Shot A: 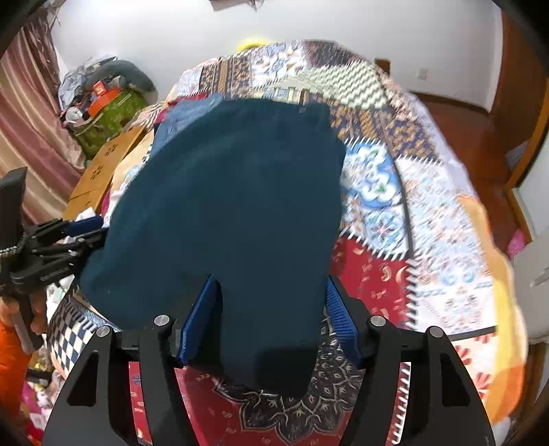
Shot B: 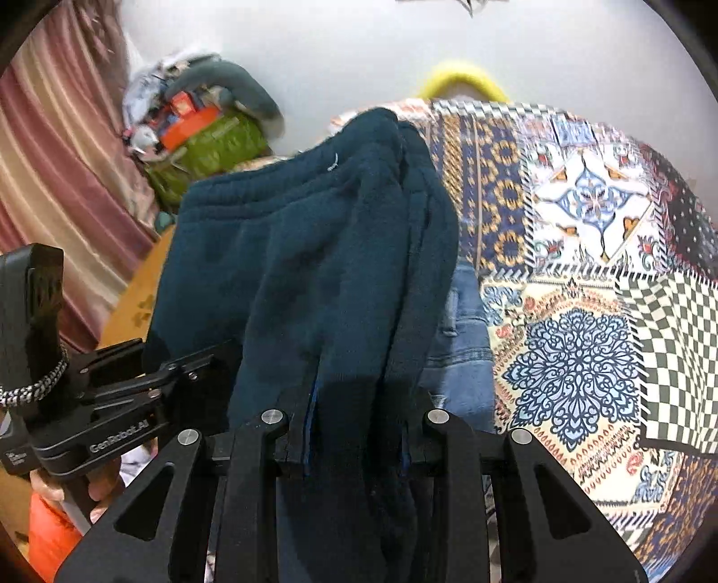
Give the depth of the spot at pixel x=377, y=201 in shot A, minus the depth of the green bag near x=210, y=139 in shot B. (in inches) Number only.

-27.8

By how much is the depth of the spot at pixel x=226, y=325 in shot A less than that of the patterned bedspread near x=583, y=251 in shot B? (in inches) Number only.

4.6

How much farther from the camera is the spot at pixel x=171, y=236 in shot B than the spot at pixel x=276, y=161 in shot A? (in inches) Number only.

16.4

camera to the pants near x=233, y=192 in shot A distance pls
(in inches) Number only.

6.2

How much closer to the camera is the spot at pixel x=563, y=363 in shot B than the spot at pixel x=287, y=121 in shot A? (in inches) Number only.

2.1

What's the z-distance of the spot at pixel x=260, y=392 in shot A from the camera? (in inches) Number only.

4.0

